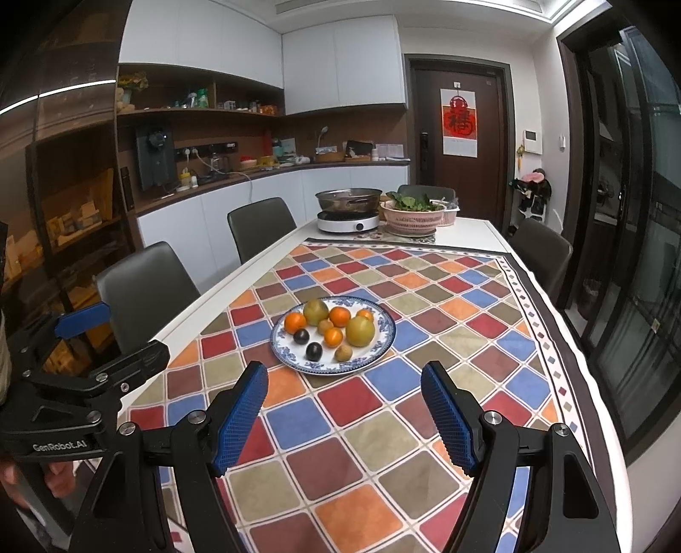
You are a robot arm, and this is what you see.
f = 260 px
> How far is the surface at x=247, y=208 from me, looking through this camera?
41.1 inches
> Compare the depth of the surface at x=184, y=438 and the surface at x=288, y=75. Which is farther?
the surface at x=288, y=75
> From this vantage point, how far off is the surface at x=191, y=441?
2.5 inches
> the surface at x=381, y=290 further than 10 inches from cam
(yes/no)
yes
